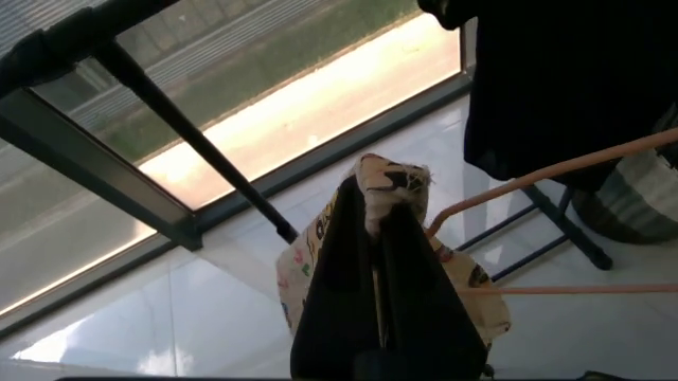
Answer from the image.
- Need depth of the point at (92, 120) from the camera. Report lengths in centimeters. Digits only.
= 109.1
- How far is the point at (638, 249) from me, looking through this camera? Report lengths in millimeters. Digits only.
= 1067
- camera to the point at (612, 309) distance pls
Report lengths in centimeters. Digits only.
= 100.8
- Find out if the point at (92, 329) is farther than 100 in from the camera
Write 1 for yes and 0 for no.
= 0
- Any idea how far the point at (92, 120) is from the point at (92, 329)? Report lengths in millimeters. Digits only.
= 923
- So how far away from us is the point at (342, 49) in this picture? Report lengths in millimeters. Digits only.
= 1247
